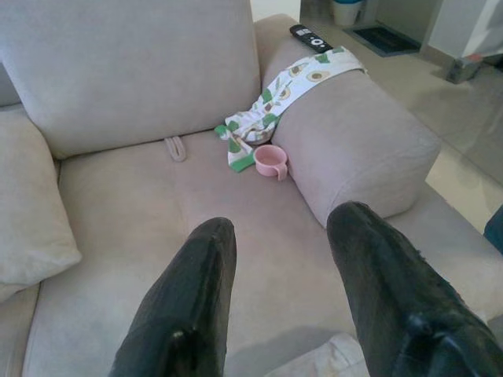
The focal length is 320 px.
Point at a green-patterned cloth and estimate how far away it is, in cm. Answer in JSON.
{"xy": [250, 127], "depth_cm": 81.8}
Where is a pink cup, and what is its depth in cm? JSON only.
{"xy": [271, 159], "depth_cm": 75.0}
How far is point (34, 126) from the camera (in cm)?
76.4
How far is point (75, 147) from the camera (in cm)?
81.4
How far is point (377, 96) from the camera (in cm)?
67.3
